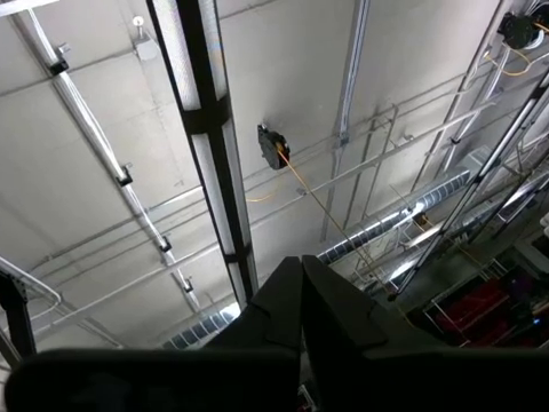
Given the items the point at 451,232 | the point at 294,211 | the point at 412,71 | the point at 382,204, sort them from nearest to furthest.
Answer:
the point at 412,71, the point at 294,211, the point at 382,204, the point at 451,232

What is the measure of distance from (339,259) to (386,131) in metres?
1.807

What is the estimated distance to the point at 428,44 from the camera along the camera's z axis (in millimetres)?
3045

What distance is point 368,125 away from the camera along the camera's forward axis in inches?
135.14

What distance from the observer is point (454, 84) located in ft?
12.029

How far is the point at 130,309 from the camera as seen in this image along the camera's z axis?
349.2cm

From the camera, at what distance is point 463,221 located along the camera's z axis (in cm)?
567.6

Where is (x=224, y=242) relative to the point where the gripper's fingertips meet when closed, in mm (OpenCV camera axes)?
(-303, 194, 2067)

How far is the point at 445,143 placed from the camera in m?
4.460

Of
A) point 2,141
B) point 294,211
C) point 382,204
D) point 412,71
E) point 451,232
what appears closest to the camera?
point 2,141

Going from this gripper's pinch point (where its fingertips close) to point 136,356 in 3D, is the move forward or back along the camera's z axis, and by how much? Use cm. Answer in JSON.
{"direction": "back", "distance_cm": 7.6}

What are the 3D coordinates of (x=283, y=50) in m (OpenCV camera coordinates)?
(0.052, -0.989, 2.363)

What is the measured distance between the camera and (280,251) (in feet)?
13.828

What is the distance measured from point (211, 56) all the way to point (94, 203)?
164.5 centimetres

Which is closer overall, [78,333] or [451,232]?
[78,333]

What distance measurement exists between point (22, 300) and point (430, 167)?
467.9 centimetres

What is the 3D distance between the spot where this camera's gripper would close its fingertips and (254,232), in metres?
3.575

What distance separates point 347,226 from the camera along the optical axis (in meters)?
4.651

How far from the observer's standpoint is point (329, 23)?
2398 millimetres

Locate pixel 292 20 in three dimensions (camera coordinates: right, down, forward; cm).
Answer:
(10.5, -112.2, 223.4)

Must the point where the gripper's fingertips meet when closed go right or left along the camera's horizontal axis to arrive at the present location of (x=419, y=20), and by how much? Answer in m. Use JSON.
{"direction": "right", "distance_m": 1.075}

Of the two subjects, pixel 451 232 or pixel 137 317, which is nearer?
pixel 137 317

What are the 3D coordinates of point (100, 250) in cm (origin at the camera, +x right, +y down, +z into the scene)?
(-133.3, 33.6, 276.6)

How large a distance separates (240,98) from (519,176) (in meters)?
4.907

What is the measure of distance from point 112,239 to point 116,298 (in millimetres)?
779

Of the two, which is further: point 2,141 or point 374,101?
point 374,101

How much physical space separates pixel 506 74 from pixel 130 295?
4445 millimetres
